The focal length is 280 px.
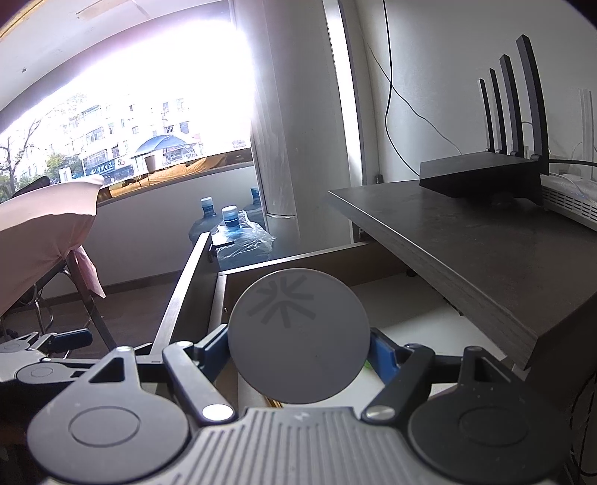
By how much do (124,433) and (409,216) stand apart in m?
0.296

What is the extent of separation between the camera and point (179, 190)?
1.404m

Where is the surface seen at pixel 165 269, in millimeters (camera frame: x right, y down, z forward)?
(-837, 45, 1577)

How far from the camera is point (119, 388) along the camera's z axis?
0.058 meters

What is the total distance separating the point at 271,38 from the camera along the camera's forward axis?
708 millimetres

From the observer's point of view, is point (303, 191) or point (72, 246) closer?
point (72, 246)

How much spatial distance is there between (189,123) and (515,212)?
5.830 feet

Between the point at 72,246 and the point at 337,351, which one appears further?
the point at 72,246

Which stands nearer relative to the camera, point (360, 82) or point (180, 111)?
point (360, 82)

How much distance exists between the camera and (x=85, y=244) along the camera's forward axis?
1435 millimetres

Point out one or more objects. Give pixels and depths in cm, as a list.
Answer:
- black router (485, 175): 25.1 cm
- round grey disc (299, 336): 12.5 cm

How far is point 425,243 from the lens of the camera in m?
0.213

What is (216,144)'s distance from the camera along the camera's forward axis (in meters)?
1.524

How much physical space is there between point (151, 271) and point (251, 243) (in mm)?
1007

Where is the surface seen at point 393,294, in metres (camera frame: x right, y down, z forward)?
(0.149, 0.051, 0.429)

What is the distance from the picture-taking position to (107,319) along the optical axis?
128.6 cm

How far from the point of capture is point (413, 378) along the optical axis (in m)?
0.071

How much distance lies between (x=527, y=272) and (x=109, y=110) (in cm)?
227.8
